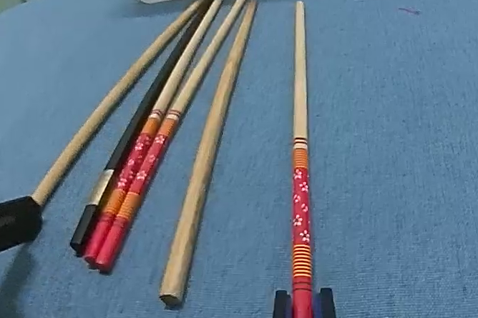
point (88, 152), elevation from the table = 0 inches
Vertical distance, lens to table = 5 inches
